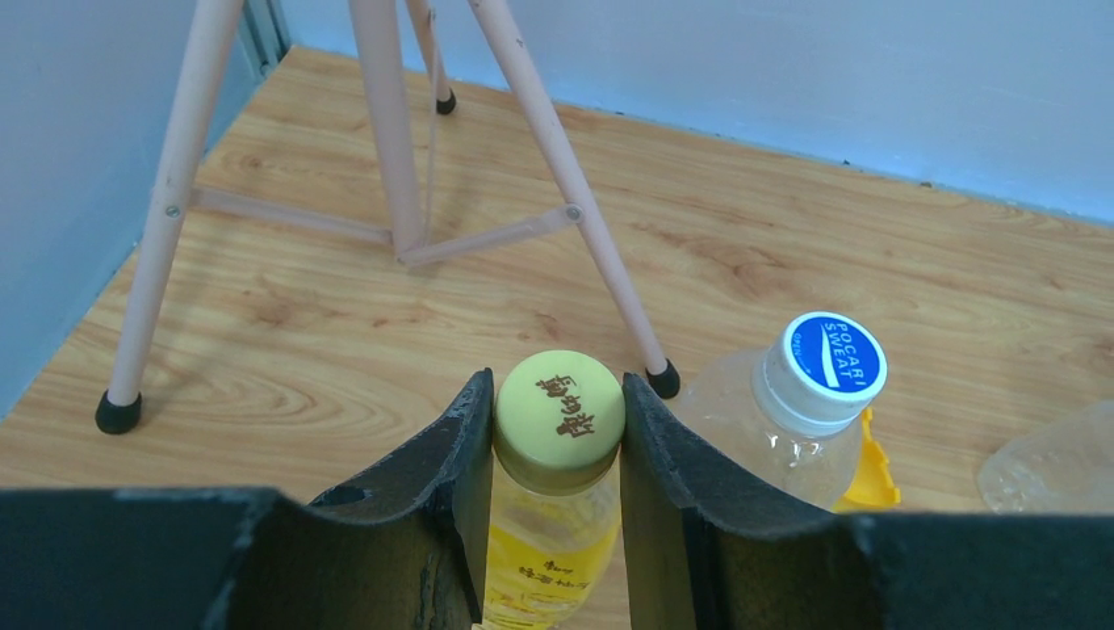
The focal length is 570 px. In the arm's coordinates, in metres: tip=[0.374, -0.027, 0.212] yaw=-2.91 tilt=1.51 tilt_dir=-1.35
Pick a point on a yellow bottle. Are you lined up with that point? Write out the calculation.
Yellow bottle: at (558, 400)
Spot straight below the gripper: (561, 386)
Error right in the picture: about -0.002 m
Error up in the picture: about -0.014 m
Picture right, in the arm's axes = (cos(yaw), sin(yaw)) = (cos(-2.91), sin(-2.91)) = (-0.973, -0.230)
Picture up, in the arm's axes = (-sin(yaw), cos(yaw)) = (0.230, -0.973)
Move = error right * picture right + error up * picture up = -0.002 * (-0.973, -0.230) + (-0.014) * (0.230, -0.973) = (-0.001, 0.014) m
Goal = tip + move = (0.374, -0.027) + (-0.001, 0.014) = (0.373, -0.013) m
Distance to move = sqrt((-0.001)^2 + 0.014^2) = 0.014 m
Lined up (within 0.02 m)? 0.014 < 0.02, so yes
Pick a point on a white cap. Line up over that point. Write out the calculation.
White cap: at (821, 368)
Spot straight below the gripper: (561, 386)
Error right in the picture: about 0.069 m
Error up in the picture: about 0.005 m
Picture right, in the arm's axes = (cos(yaw), sin(yaw)) = (cos(-2.91), sin(-2.91)) = (-0.973, -0.230)
Picture up, in the arm's axes = (-sin(yaw), cos(yaw)) = (0.230, -0.973)
Move = error right * picture right + error up * picture up = 0.069 * (-0.973, -0.230) + 0.005 * (0.230, -0.973) = (-0.066, -0.021) m
Goal = tip + move = (0.374, -0.027) + (-0.066, -0.021) = (0.308, -0.048) m
Distance to move = sqrt((-0.066)^2 + (-0.021)^2) = 0.069 m
Lined up to begin with (within 0.02 m)? 0.069 >= 0.02, so no
